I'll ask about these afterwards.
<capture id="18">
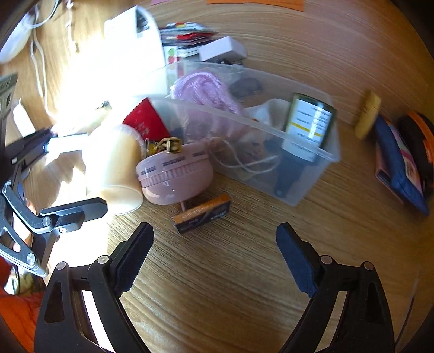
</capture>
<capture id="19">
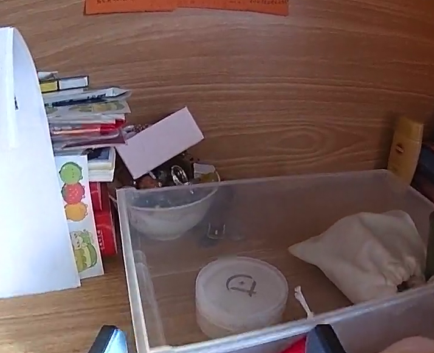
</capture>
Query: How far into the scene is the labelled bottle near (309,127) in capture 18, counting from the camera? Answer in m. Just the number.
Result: 0.104
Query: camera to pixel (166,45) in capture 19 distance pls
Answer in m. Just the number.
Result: 0.358
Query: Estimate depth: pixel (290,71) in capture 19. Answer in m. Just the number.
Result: 0.407
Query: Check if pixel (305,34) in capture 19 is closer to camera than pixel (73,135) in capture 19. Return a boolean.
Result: false
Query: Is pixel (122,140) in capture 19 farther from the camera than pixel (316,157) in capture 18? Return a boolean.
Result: true
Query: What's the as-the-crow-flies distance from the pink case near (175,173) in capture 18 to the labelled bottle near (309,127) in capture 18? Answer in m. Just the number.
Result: 0.102
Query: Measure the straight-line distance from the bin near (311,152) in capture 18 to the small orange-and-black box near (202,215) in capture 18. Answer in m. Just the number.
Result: 0.091
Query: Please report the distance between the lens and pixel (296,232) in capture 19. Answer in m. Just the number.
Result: 0.342
